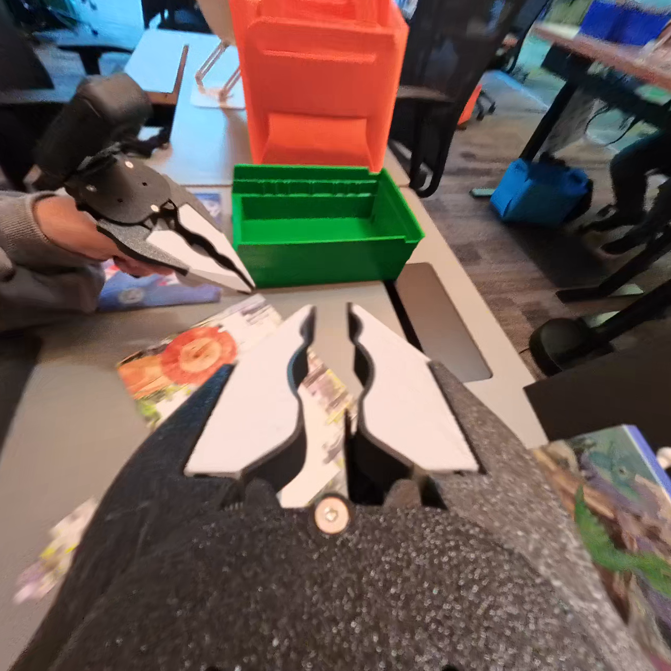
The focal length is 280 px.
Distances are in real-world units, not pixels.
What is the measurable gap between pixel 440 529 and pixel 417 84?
1.37 metres

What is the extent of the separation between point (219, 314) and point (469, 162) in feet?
9.04

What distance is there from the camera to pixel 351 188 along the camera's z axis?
1.829ft

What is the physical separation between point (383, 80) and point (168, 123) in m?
0.76

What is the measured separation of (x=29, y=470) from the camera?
11.53 inches

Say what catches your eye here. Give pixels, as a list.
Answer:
- green box (326, 232)

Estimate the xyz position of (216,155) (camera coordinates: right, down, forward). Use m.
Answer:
(-0.291, -0.438, 0.685)

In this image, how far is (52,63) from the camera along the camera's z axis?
95.24 inches

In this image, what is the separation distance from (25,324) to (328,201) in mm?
501

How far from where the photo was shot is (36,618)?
238 mm

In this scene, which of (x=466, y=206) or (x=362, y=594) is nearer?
(x=362, y=594)

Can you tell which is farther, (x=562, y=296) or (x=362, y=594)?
(x=562, y=296)

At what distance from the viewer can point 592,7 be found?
4.482 ft

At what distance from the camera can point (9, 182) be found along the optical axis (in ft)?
2.61

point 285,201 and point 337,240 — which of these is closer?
point 337,240

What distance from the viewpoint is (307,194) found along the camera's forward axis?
548mm

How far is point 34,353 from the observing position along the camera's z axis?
357 mm

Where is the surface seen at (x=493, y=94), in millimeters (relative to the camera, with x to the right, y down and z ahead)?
(2007, -3058, 3573)
